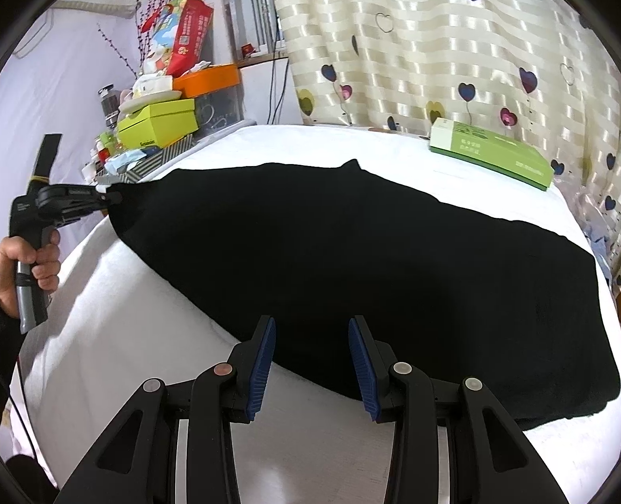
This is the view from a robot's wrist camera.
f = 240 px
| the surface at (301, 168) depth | 28.9 cm |
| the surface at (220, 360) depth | 13.7 cm |
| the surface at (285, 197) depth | 24.8 cm |
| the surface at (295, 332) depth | 14.0 cm |
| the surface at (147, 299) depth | 17.8 cm |
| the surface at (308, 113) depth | 53.4 cm |
